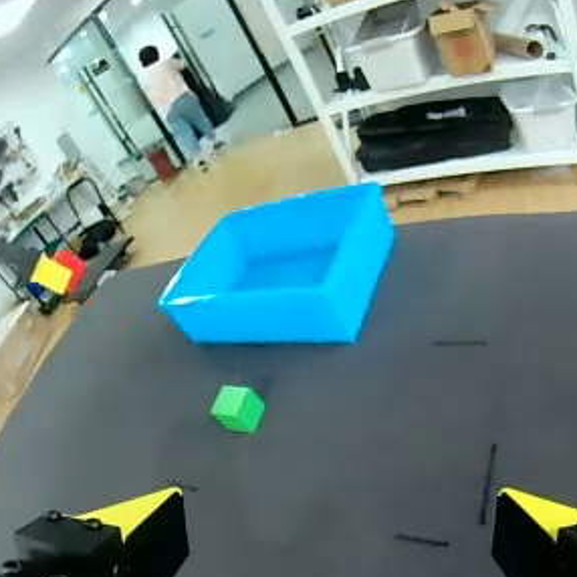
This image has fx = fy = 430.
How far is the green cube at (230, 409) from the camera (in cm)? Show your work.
Real size ≈ 4.9 cm
Opposite edges: (210, 409), (265, 409)
Apparent size = 265 − 210 = 55 px
Distance from the camera = focal length × real size / apparent size = 430 × 4.9 / 55 = 38.3 cm
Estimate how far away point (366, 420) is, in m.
0.333
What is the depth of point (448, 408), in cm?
31.1
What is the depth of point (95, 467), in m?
0.418
